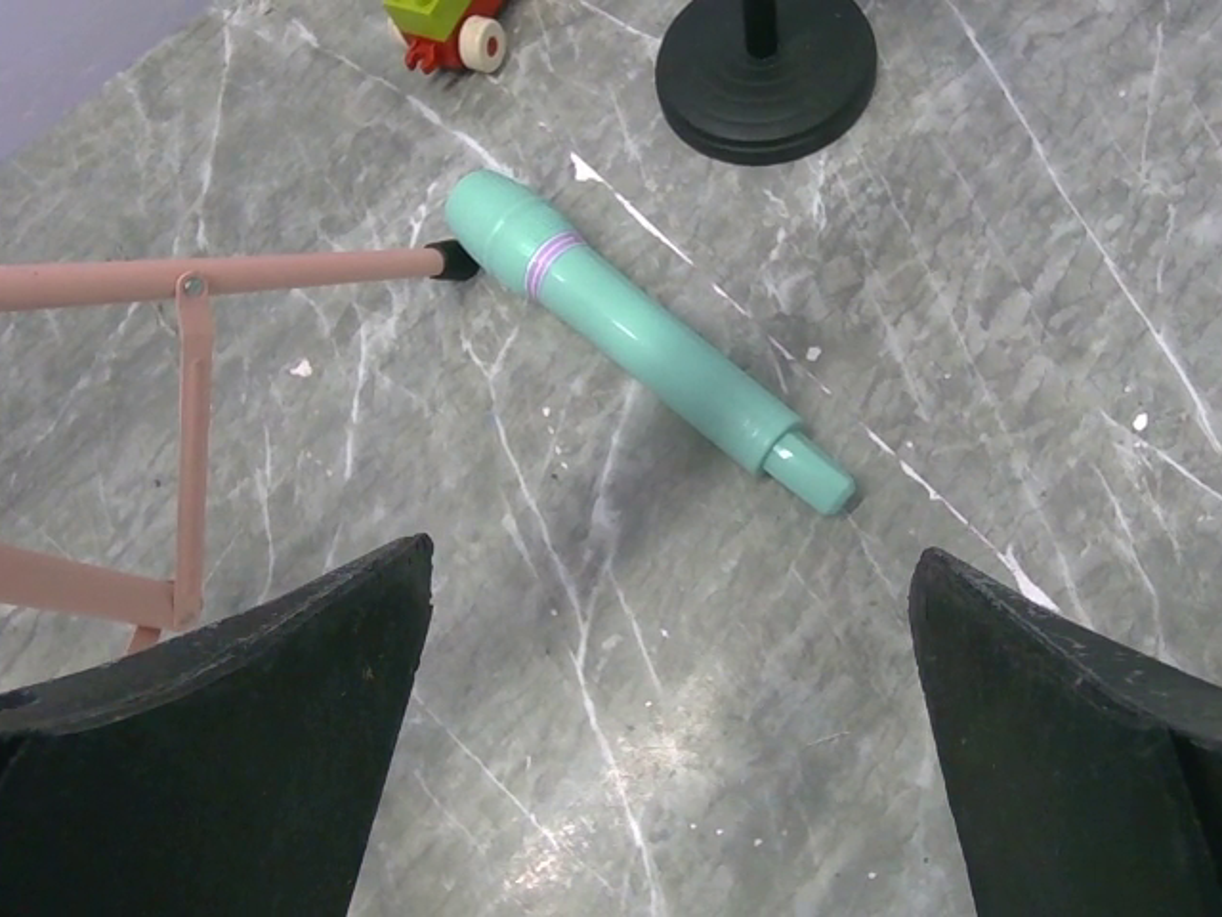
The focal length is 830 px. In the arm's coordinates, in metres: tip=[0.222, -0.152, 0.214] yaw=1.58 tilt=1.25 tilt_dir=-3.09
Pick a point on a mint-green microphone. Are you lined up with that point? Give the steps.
Mint-green microphone: at (522, 239)
Going straight down, the gripper lands at: (760, 681)
Offset right in the picture ≈ -0.102 m
Offset up in the picture ≈ 0.193 m
Picture right, in the arm's axes = (cos(yaw), sin(yaw)) = (cos(1.58), sin(1.58)) = (-0.009, 1.000)
Picture up, in the arm's axes = (-sin(yaw), cos(yaw)) = (-1.000, -0.009)
Move = offset right × picture right + offset up × picture up = -0.102 × (-0.009, 1.000) + 0.193 × (-1.000, -0.009) = (-0.192, -0.104) m
Target = tip + move = (0.222, -0.152) + (-0.192, -0.104) = (0.030, -0.256) m
Length of the move = √((-0.192)² + (-0.104)²) = 0.218 m
Lined up (within 0.02 m)? 0.218 ≥ 0.02, so no
